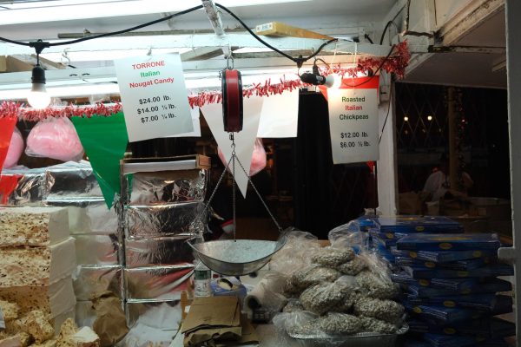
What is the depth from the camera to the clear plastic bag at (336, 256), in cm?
189.2
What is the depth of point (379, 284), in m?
1.70
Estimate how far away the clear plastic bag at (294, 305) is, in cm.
177.0
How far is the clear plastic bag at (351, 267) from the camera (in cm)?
183.7
